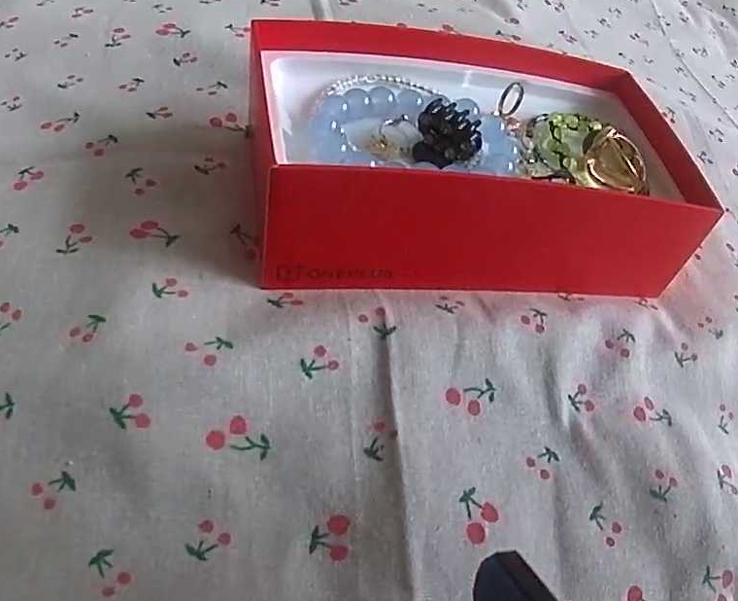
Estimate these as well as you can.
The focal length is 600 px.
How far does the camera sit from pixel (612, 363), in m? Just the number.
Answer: 0.216
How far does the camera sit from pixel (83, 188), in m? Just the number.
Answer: 0.216
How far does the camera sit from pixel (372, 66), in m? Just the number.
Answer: 0.235
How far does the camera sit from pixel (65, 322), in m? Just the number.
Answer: 0.178
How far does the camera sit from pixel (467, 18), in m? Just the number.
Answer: 0.339
